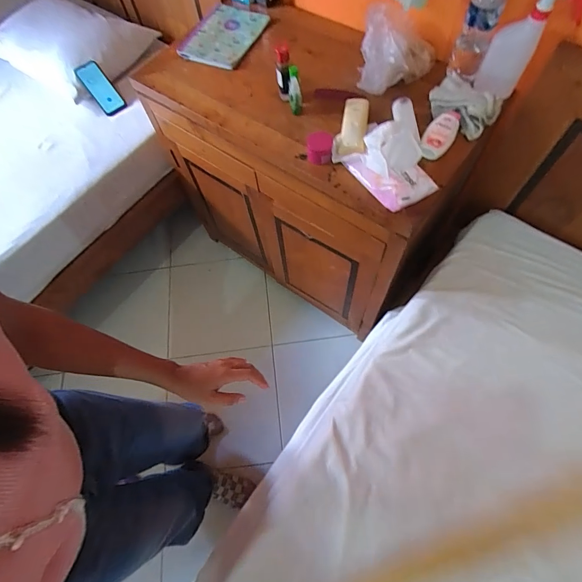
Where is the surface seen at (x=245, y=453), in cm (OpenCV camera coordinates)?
(-15.4, 54.5, 121.7)

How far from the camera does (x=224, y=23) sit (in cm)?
95.9

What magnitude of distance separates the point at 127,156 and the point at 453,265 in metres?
1.01

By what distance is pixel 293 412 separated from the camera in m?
1.26

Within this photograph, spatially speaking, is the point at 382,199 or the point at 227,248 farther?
the point at 227,248

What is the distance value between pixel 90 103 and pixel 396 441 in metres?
1.33

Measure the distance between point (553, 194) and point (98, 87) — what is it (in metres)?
1.34

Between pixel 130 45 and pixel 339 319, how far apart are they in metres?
1.14

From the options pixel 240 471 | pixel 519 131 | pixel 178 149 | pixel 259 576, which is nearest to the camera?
pixel 259 576

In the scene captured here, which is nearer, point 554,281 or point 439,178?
point 439,178

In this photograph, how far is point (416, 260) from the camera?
3.759ft

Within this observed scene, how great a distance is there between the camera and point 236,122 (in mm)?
826

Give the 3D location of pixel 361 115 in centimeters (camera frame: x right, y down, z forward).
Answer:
(15.2, -37.5, 77.7)

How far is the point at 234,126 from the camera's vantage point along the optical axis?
82.5 cm

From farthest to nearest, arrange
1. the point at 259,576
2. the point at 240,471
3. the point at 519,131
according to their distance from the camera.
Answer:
the point at 240,471 > the point at 519,131 > the point at 259,576

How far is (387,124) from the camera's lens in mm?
688

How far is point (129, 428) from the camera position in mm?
611

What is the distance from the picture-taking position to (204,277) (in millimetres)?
1496

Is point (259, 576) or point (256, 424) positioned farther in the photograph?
point (256, 424)

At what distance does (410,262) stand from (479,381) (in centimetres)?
47.4

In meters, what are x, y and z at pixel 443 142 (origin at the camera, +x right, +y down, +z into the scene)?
(0.306, -0.297, 0.728)

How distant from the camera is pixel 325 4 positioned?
1.00m

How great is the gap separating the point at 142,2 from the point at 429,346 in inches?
54.75
